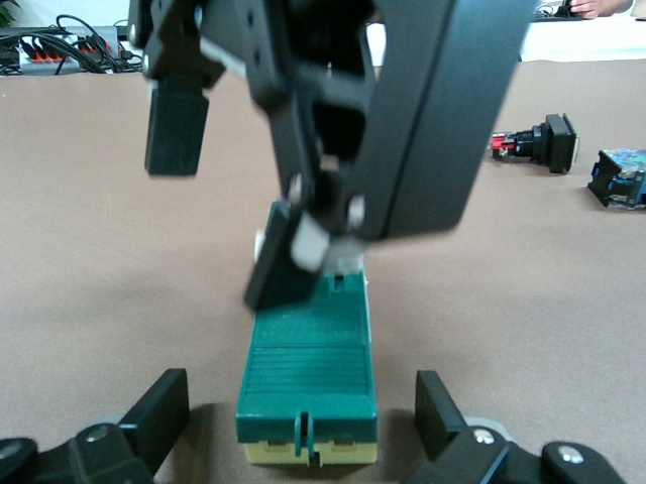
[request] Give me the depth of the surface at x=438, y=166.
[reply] about 3.5 in
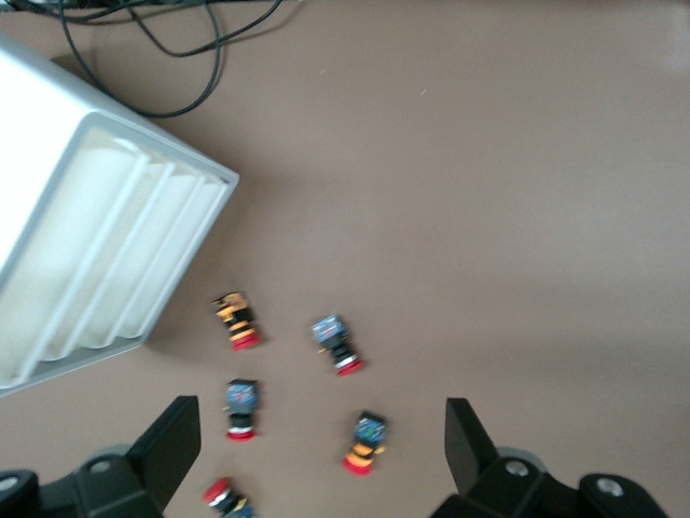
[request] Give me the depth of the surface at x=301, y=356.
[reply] about 22.8 in
